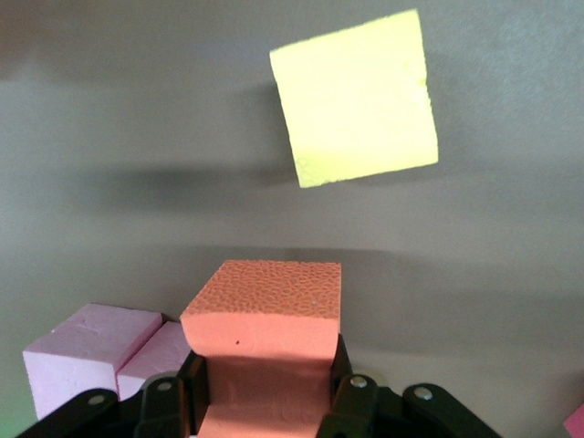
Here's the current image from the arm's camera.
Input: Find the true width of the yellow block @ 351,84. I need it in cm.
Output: 5.7 cm
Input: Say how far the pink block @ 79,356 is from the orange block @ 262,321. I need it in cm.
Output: 15.7 cm
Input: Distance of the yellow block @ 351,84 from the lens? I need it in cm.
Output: 14.0 cm
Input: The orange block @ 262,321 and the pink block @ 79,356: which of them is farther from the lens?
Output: The pink block
